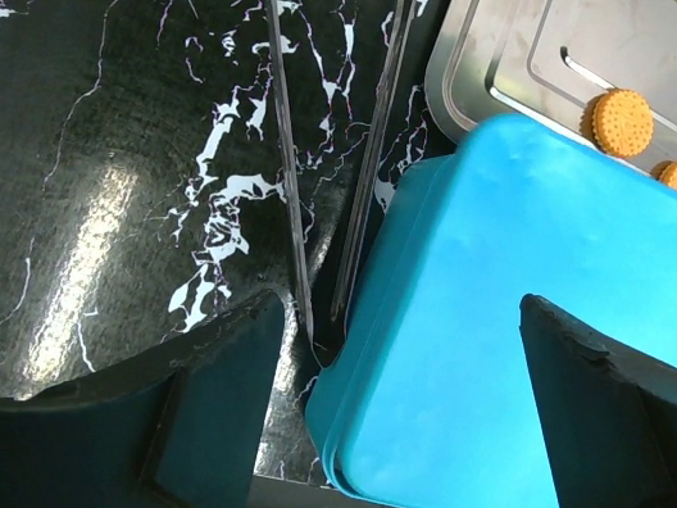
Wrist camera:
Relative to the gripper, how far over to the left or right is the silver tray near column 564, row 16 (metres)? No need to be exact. Just about 0.10 m to the right.
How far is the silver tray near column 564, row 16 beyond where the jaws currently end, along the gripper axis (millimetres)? About 247 mm along the axis.
